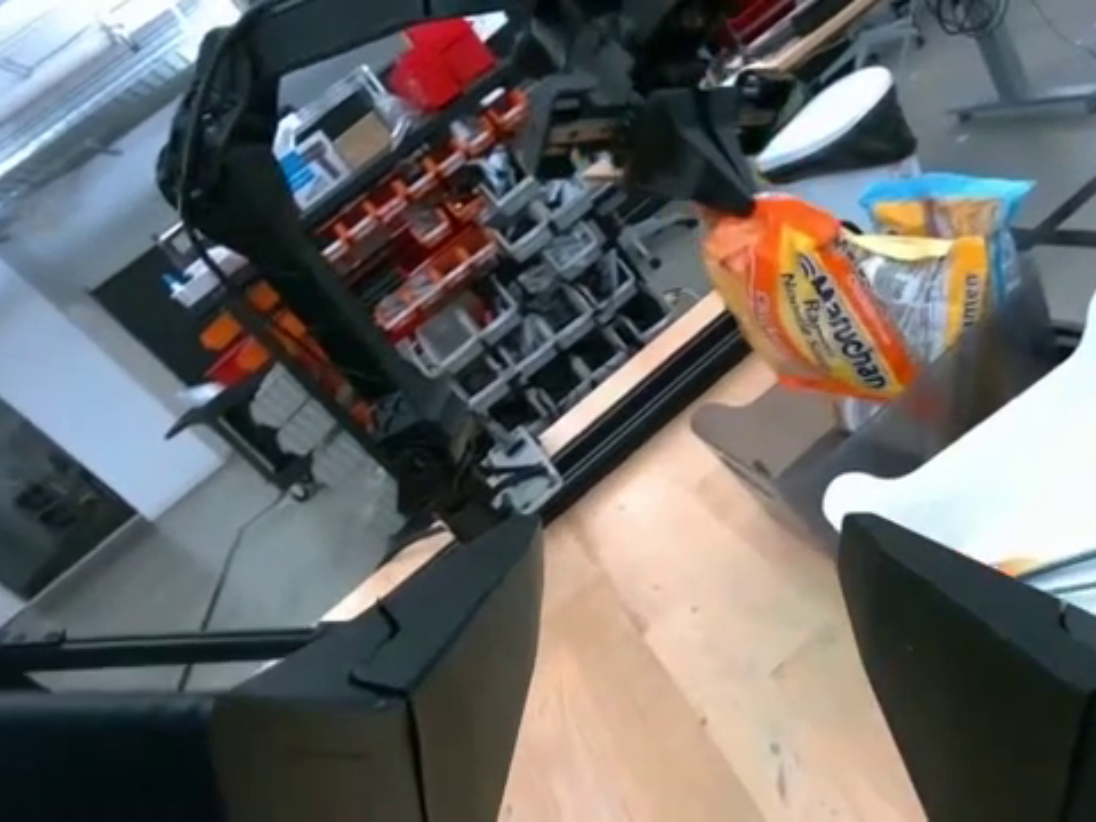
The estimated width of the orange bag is 0.076 m.
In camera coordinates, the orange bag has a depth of 0.389 m.
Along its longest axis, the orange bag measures 0.115 m.
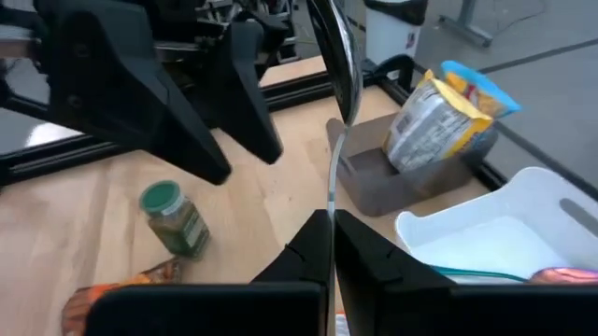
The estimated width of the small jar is 0.051 m.
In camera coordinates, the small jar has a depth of 0.331 m.
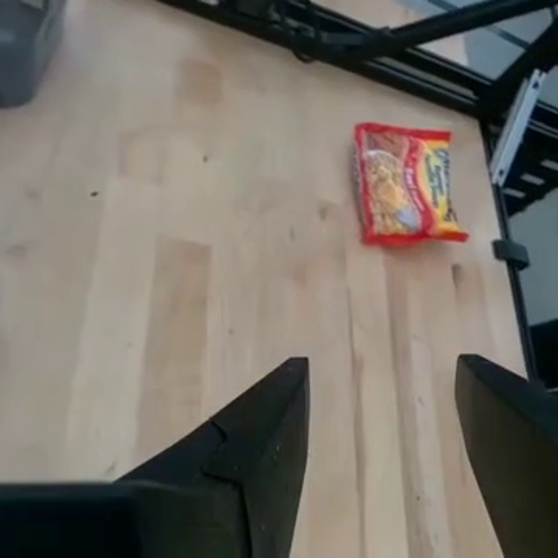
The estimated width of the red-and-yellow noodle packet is 0.107 m.
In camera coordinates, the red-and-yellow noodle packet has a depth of 0.564 m.
